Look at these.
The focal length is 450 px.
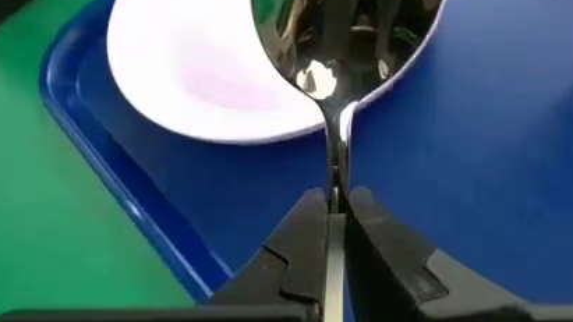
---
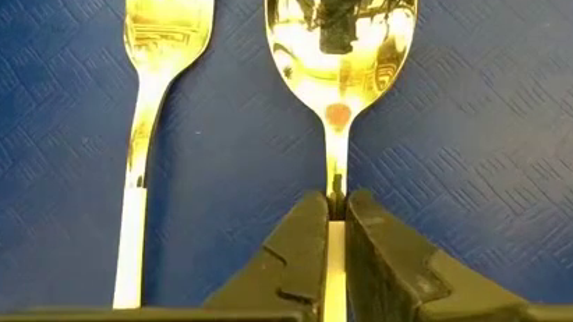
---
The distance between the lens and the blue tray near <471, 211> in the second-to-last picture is 25.2 centimetres.
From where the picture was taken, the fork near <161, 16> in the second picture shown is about 11.8 centimetres away.
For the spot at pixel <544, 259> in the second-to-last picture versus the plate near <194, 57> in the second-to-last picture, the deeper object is the plate near <194, 57> in the second-to-last picture.
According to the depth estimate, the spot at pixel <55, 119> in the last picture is 12.7 centimetres from the camera.
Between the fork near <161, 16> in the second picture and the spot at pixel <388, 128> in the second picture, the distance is 6.6 centimetres.
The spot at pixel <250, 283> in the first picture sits 6.5 centimetres from the camera.
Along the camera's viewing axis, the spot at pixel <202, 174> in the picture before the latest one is 30.2 centimetres out.
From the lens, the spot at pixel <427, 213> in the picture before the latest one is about 25.7 centimetres away.
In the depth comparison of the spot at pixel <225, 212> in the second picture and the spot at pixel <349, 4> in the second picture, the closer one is the spot at pixel <349, 4> in the second picture.
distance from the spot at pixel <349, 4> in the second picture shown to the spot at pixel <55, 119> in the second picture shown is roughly 8.6 centimetres
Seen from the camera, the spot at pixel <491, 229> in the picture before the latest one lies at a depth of 24.5 centimetres.
